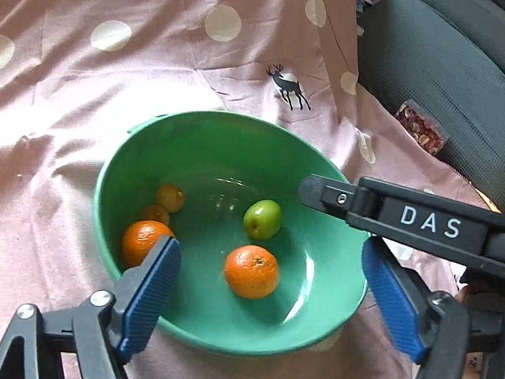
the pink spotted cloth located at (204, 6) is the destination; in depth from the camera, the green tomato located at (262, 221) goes farther
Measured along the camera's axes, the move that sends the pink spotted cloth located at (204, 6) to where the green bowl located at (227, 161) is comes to 80 mm right, 280 mm down and 172 mm back.
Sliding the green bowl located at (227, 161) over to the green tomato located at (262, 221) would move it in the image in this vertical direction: down.
